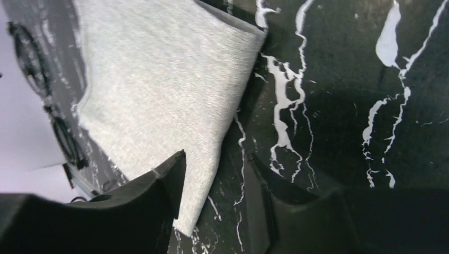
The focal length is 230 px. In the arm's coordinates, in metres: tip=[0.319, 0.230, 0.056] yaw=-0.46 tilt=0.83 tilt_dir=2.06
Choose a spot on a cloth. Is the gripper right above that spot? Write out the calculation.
Cloth: at (170, 50)
Where the gripper would land: (250, 134)
Offset right in the picture: about -0.082 m
Offset up in the picture: about 0.058 m
Picture right, in the arm's axes = (cos(yaw), sin(yaw)) = (cos(-0.46), sin(-0.46)) = (0.896, -0.444)
Picture up, in the arm's axes = (-sin(yaw), cos(yaw)) = (0.444, 0.896)
Move = offset right * picture right + offset up * picture up = -0.082 * (0.896, -0.444) + 0.058 * (0.444, 0.896) = (-0.048, 0.088) m
Target = tip + move = (0.319, 0.230) + (-0.048, 0.088) = (0.271, 0.318) m
Length of the move = sqrt((-0.048)^2 + 0.088^2) = 0.100 m
Lined up (within 0.02 m)? 0.100 >= 0.02, so no
